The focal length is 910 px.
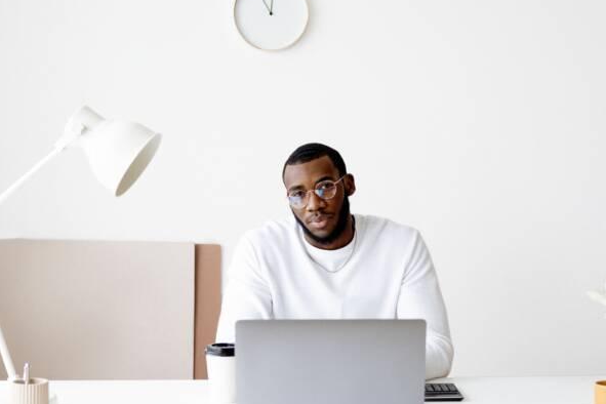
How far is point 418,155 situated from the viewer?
11.6 ft

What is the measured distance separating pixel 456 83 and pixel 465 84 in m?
0.03

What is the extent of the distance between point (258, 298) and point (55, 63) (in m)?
1.43

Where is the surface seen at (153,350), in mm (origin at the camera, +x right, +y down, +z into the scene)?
(-568, 562, 3445)

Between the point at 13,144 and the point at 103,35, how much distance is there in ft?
1.74

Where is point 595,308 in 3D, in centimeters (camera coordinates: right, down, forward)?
(117, 42, 361)

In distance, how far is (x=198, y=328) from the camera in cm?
348

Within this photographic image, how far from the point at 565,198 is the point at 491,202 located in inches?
11.8

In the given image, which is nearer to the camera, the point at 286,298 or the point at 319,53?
the point at 286,298

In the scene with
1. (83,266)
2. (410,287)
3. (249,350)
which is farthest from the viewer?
(83,266)

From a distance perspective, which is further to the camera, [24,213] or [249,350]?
[24,213]

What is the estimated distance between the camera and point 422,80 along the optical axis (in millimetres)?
3525

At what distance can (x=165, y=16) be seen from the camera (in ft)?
11.4

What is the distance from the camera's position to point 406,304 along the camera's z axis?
251cm

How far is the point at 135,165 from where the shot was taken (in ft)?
5.97

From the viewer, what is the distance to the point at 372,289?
8.49ft

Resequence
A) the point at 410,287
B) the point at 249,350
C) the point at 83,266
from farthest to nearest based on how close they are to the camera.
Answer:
the point at 83,266
the point at 410,287
the point at 249,350

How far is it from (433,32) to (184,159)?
108cm

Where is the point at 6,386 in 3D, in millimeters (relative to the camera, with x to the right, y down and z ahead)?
(-675, 420, 2072)

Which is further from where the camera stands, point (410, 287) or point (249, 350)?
point (410, 287)

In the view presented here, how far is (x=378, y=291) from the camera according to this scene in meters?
2.59

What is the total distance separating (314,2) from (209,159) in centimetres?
72

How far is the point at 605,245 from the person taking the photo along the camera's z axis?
359 centimetres
